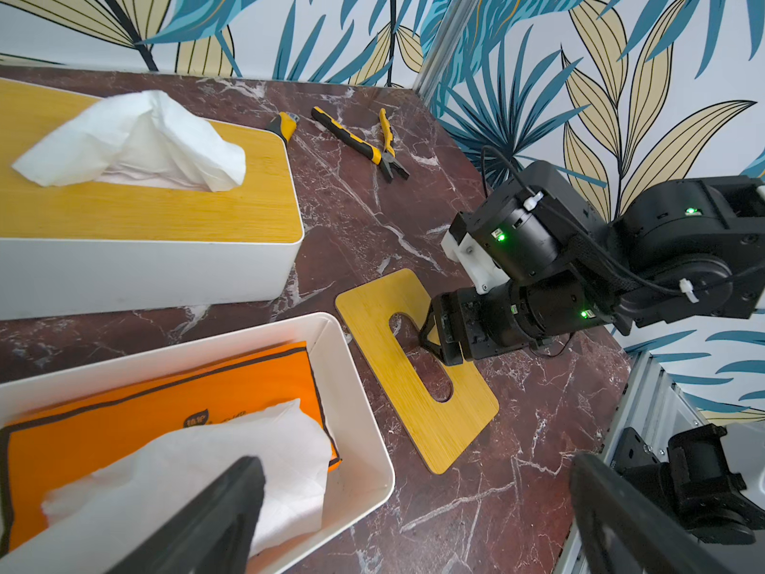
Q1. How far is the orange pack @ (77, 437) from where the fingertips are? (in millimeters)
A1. 189 millimeters

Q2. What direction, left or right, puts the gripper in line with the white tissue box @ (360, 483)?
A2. Left

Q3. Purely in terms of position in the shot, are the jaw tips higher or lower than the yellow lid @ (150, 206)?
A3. Lower

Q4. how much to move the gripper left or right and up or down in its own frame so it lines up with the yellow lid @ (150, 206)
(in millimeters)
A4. Left: 184 millimeters, up: 34 millimeters

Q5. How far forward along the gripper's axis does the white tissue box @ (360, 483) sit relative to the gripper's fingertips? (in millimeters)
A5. 86 millimeters

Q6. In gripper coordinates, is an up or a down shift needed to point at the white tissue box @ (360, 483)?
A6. Down

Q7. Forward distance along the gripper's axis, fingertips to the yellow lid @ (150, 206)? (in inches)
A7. 6.3 inches

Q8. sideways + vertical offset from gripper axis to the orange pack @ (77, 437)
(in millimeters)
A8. Left: 175 millimeters, down: 52 millimeters

